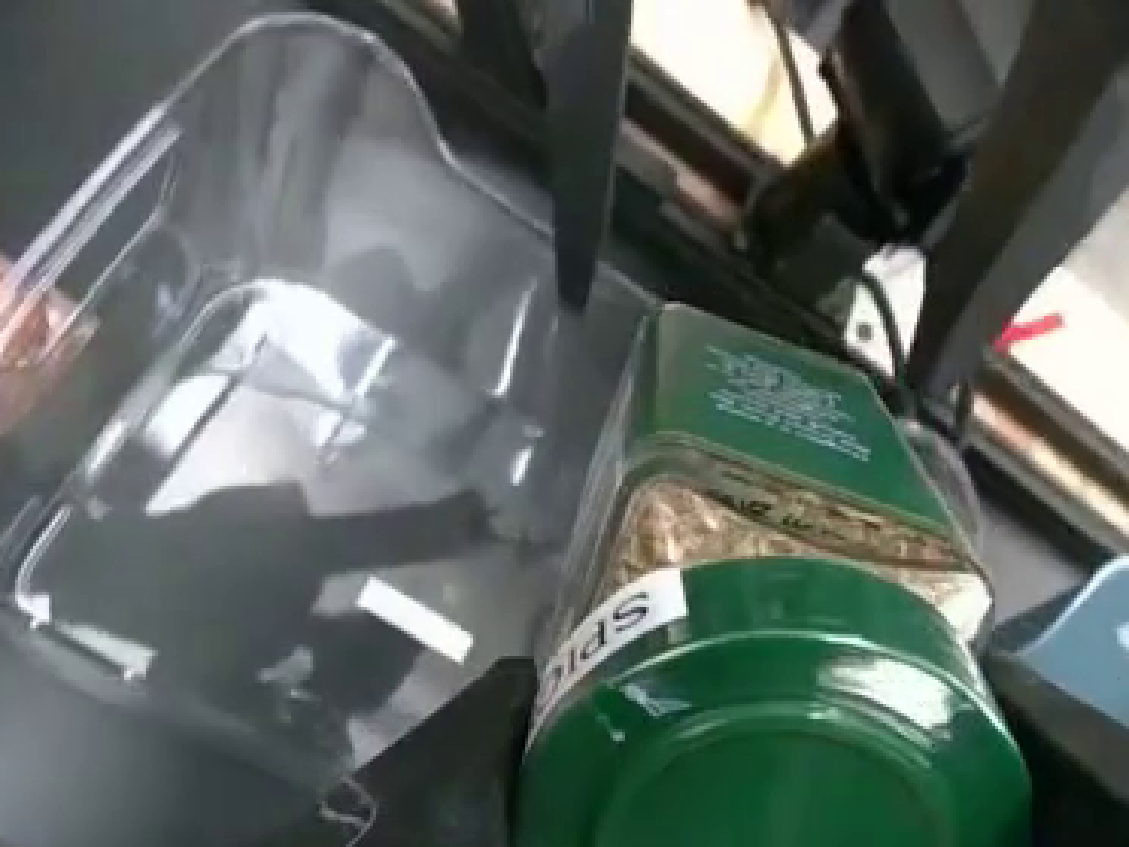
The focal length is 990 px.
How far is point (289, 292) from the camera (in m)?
0.33
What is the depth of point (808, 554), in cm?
9.8
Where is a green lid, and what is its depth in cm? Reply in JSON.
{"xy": [778, 787], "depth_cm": 8.0}
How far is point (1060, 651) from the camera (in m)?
0.39
